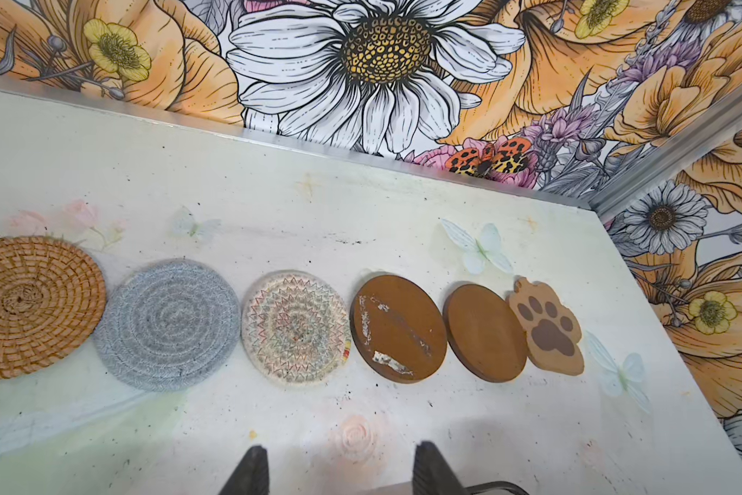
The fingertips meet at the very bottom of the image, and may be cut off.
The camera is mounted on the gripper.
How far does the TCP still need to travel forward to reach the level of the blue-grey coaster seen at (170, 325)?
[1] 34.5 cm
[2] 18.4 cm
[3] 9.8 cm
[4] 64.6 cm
[2]
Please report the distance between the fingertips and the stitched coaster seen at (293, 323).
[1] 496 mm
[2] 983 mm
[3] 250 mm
[3]
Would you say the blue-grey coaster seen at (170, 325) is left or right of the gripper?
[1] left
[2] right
[1]
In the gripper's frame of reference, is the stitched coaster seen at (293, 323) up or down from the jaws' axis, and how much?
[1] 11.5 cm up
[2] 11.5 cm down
[2]
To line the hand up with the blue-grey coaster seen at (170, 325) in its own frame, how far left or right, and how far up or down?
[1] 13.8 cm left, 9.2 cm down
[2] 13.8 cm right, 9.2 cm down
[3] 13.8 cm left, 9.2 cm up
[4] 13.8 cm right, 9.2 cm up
[1]
